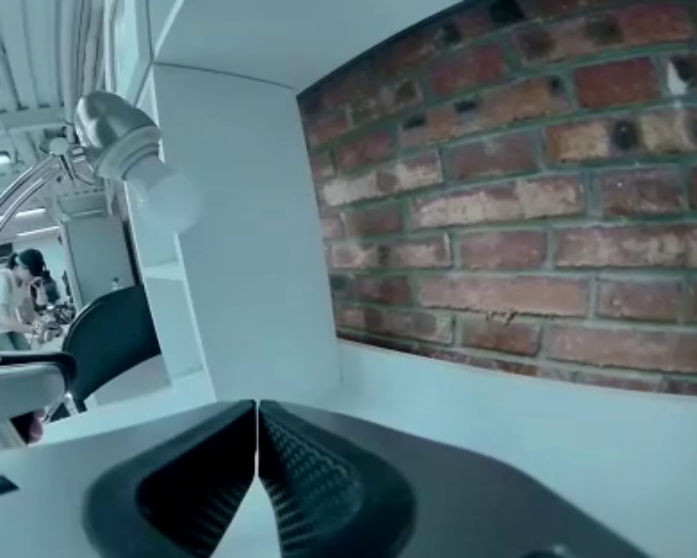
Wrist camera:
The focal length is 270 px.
Question: How far away from the viewer does the spot at (24, 378) sit?
Answer: 7.4 centimetres.

Question: What's the depth to the spot at (61, 469)?
Answer: 2.9 centimetres.

Question: Which sits closer to the camera, the spot at (446, 50) or the spot at (143, 118), in this frame?
Answer: The spot at (143, 118).

Question: Tell me how far it is between the spot at (24, 378) and the spot at (189, 384).
Answer: 43.7 centimetres.

Question: For this image, determine the depth of the spot at (34, 127).
Answer: 124.6 centimetres.

